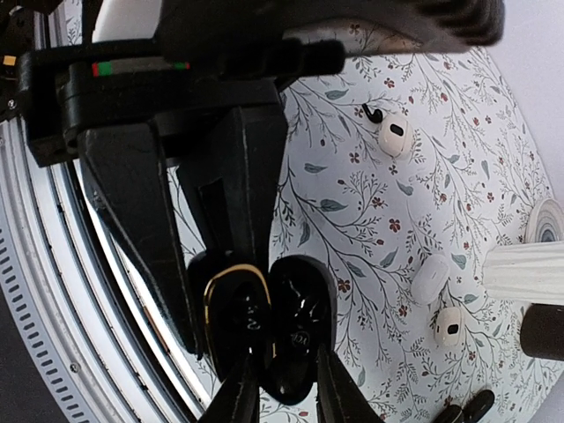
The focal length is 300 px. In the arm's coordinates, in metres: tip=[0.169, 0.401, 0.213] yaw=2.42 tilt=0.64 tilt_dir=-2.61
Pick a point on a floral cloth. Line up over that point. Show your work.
Floral cloth: at (371, 213)
Spot straight below the gripper: (287, 363)
Error right in the image ≈ 0.149 m
Error up in the image ≈ 0.085 m
Image right, in the arm's axes = (cos(yaw), sin(yaw)) = (cos(2.42), sin(2.42)) = (-0.751, 0.661)
Image up, in the arm's axes = (-sin(yaw), cos(yaw)) = (-0.661, -0.751)
Move = error right × image right + error up × image up = 0.149 × (-0.751, 0.661) + 0.085 × (-0.661, -0.751) = (-0.168, 0.035) m
Target = tip + move = (0.169, 0.401) + (-0.168, 0.035) = (0.001, 0.436) m
Distance to move = √((-0.168)² + 0.035²) = 0.172 m
Lined up already (within 0.02 m)? 0.172 ≥ 0.02, so no
